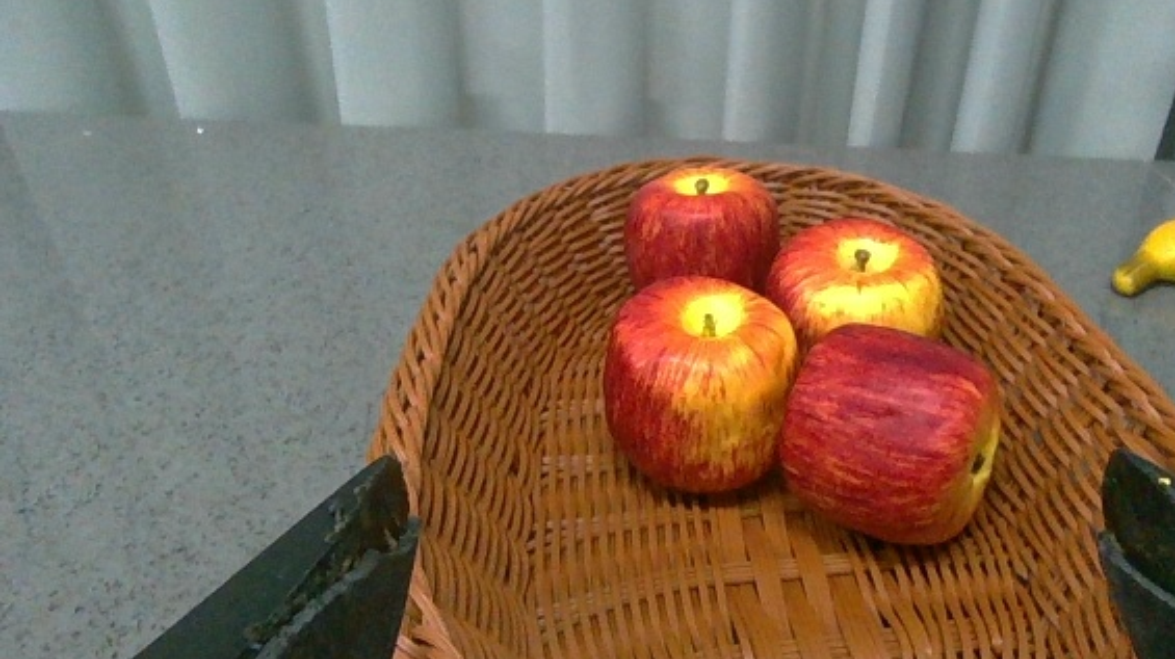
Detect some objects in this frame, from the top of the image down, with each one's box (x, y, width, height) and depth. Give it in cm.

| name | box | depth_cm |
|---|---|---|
| red apple | [624, 166, 156, 125] | 34.4 |
| red apple | [765, 218, 179, 133] | 31.5 |
| red apple | [603, 276, 194, 217] | 26.0 |
| red apple | [780, 324, 220, 221] | 24.2 |

